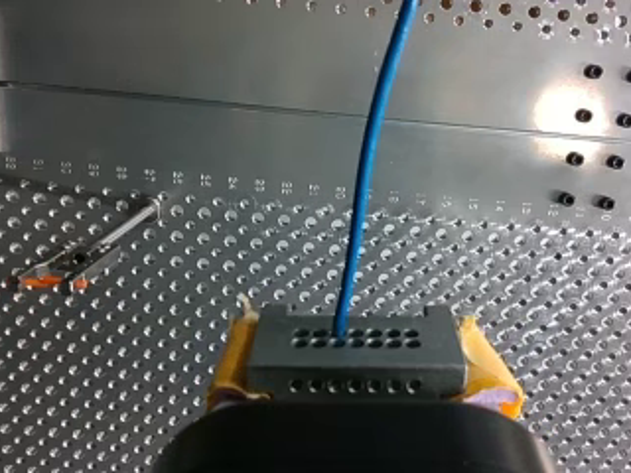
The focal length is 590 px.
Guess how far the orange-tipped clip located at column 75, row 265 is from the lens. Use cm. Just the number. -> 31.7
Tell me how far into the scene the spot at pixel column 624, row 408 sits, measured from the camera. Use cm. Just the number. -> 48.0
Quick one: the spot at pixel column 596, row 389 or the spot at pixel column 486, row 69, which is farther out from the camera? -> spot at pixel column 596, row 389
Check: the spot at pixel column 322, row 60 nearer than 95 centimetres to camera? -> Yep.
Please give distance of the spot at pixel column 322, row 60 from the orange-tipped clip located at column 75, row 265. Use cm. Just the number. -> 21.2
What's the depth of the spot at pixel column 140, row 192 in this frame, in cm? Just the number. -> 44.7
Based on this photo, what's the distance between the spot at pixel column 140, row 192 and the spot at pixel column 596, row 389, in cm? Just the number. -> 39.4
